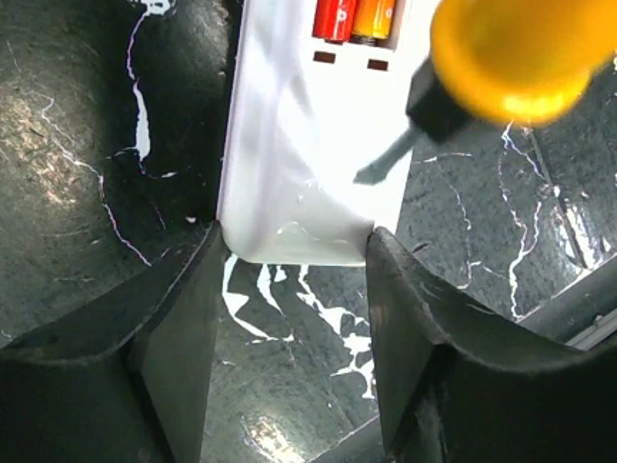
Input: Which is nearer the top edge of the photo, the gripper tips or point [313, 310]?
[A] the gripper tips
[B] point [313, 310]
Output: [A] the gripper tips
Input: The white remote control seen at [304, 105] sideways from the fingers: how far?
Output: Right: 0.3 cm.
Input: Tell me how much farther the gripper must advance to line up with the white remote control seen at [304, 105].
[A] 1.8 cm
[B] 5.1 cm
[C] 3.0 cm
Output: [A] 1.8 cm
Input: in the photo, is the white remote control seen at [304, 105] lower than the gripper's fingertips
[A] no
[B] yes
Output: [A] no
